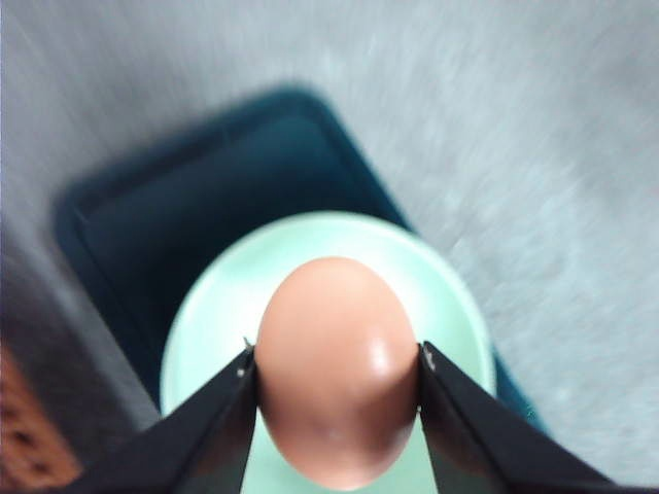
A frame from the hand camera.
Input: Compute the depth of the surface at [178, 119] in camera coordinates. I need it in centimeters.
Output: 26.4 centimeters from the camera.
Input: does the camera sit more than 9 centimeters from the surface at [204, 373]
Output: yes
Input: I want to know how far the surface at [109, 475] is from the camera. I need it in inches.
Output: Close to 2.8 inches.
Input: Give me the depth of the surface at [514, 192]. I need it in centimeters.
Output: Somewhere near 30.2 centimeters.
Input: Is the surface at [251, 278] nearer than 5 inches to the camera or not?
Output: no
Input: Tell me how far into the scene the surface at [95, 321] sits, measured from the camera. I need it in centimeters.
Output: About 23.1 centimeters.
